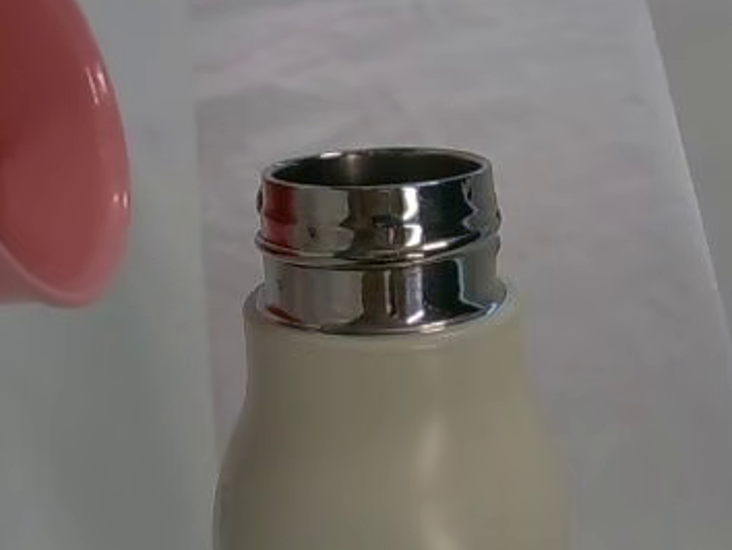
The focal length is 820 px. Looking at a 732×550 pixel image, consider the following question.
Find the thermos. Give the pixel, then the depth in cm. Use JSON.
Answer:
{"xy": [375, 253], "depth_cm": 13.2}

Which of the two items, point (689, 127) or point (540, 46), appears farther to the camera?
point (689, 127)

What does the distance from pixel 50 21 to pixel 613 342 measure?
0.410 meters

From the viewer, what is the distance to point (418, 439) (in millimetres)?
136

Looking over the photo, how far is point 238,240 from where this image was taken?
55.9 centimetres

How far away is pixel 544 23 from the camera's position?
0.576 meters

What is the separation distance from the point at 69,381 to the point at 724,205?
26.56 inches

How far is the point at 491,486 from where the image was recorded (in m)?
0.140

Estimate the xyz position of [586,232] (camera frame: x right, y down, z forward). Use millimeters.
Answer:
(140, -26, 523)

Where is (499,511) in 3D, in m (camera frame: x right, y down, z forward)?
(0.023, 0.042, 0.140)

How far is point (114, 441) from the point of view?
0.323 m

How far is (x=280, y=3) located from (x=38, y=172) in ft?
1.579

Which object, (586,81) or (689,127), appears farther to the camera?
(689,127)

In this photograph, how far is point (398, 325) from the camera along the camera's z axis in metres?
0.134

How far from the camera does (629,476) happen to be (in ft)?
1.544

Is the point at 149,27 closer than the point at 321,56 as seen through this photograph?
Yes

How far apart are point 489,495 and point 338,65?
490 mm

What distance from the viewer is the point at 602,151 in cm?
53.9
